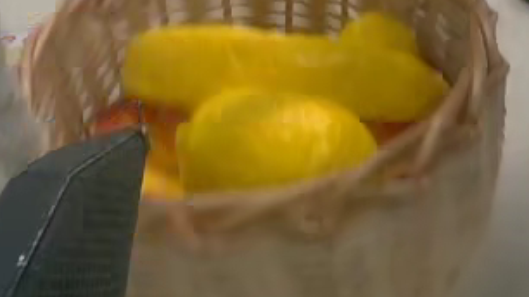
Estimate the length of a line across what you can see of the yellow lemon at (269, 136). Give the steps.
True size ≈ 7.8 cm
Edges: (179, 142), (369, 131)
Size in the image = √((369 − 179)² + (142 − 131)²) = 190 px
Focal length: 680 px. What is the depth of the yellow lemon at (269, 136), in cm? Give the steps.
Depth = focal length × true size / size in the image = 680 × 7.8 / 190 = 27.9 cm
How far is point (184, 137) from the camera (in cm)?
28.3
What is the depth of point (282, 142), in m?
0.255
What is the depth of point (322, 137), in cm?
25.7
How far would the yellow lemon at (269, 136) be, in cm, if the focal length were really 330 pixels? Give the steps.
Depth = focal length × true size / size in the image = 330 × 7.8 / 190 = 13.5 cm
